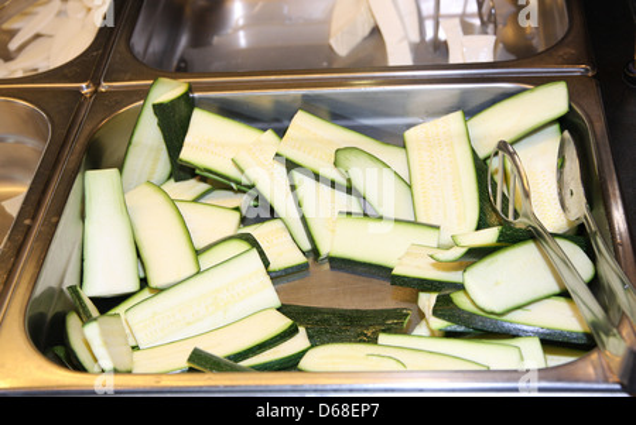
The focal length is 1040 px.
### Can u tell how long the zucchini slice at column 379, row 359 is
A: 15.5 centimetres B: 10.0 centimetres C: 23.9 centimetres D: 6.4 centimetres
B

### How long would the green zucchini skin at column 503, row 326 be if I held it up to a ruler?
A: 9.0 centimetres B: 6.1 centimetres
A

